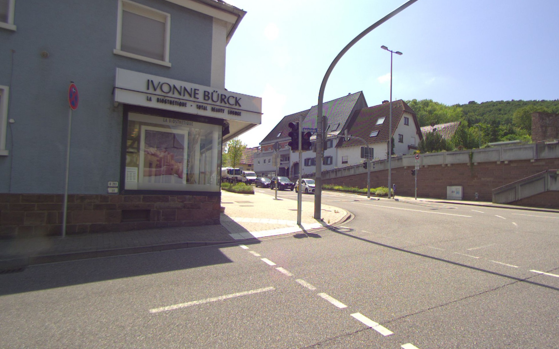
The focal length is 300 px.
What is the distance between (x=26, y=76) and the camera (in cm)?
701

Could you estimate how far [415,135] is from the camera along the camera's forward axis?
155 feet

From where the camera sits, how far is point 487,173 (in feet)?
91.6

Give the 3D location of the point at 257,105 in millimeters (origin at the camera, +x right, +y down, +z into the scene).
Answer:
(-691, -2080, 9459)

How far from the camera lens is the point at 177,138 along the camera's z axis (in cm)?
928

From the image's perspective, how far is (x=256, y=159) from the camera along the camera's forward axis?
237 ft

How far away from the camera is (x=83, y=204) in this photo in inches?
294

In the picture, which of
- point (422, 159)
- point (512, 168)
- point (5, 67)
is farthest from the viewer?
point (422, 159)

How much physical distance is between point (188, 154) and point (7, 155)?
164 inches

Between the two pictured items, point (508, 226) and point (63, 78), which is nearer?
point (63, 78)

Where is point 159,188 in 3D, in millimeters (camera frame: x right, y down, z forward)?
(-3328, 359, 8482)

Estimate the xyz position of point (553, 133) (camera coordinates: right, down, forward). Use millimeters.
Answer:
(26370, -3798, 28608)

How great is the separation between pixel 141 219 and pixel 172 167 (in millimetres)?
1779

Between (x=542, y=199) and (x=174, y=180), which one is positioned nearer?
(x=174, y=180)

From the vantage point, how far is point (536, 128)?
2898 cm

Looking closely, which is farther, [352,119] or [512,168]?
[352,119]

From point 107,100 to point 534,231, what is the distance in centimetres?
1261

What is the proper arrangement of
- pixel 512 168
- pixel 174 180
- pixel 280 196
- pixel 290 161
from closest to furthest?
pixel 174 180 → pixel 280 196 → pixel 512 168 → pixel 290 161

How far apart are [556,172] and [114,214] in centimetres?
2769

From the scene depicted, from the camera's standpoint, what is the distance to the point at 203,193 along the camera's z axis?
9113 mm

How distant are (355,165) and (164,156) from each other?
116 ft

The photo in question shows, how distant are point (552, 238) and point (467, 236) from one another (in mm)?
2205

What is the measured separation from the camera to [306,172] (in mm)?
50726
